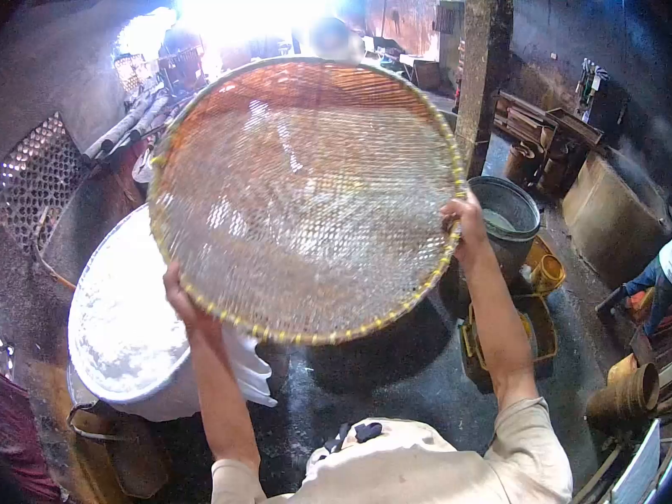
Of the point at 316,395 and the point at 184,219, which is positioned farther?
the point at 316,395

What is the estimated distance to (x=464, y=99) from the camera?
936mm

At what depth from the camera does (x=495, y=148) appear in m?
2.761

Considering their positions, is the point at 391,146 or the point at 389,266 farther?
the point at 391,146

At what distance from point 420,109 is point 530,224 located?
1.127 meters

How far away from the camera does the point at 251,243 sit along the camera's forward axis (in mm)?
435

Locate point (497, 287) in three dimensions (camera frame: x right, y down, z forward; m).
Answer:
(0.240, 0.053, 0.329)

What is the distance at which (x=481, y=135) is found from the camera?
1.001 meters

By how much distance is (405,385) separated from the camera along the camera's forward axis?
1263 millimetres

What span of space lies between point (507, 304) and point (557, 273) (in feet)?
4.435

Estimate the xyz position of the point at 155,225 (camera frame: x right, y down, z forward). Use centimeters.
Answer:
(-28.9, -4.3, 34.0)

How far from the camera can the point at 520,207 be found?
1.121 meters

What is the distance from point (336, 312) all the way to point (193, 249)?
0.838 feet

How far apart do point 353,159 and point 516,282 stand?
1324mm

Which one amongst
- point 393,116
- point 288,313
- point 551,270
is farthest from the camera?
point 551,270

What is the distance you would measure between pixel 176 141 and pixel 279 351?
4.166ft

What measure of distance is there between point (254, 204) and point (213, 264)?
0.456 ft

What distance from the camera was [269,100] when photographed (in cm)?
48.1

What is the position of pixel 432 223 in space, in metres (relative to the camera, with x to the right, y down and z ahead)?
(0.157, -0.047, 0.401)

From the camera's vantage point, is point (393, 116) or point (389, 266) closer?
point (389, 266)

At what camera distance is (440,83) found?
14.466 ft

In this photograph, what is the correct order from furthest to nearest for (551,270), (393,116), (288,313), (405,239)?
(551,270) > (393,116) > (405,239) > (288,313)

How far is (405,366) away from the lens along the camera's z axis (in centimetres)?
133.7
